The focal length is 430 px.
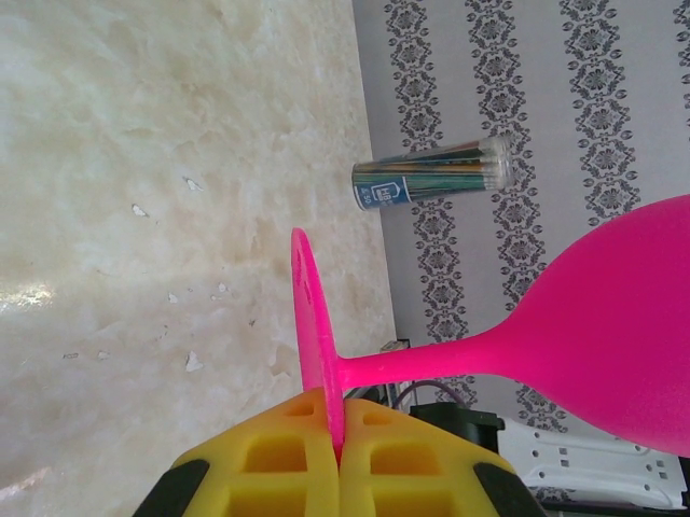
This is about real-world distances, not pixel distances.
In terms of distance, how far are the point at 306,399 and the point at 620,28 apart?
0.76 m

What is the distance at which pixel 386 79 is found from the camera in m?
0.74

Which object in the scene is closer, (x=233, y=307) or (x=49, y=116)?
(x=49, y=116)

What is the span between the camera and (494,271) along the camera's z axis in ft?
2.27

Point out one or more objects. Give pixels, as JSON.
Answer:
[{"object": "hot-pink stemmed wine glass", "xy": [604, 345]}]

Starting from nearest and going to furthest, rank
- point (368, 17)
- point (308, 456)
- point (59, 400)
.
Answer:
point (308, 456), point (59, 400), point (368, 17)

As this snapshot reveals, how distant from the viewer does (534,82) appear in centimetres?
65.6

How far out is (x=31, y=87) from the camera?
7.49 inches

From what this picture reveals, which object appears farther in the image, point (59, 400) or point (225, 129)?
point (225, 129)

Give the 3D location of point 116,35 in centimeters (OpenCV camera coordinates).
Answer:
(-12.6, -12.9, 23.8)

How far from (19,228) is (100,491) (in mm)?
126

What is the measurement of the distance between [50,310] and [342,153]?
1.403ft

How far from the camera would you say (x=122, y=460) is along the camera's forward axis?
21.0cm

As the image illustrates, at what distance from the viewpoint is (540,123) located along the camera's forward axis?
0.66 m

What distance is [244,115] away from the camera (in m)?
0.35

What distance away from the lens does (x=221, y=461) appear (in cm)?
6.3

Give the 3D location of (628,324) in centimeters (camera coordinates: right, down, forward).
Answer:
(6.3, 1.4, 9.0)

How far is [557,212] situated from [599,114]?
154mm
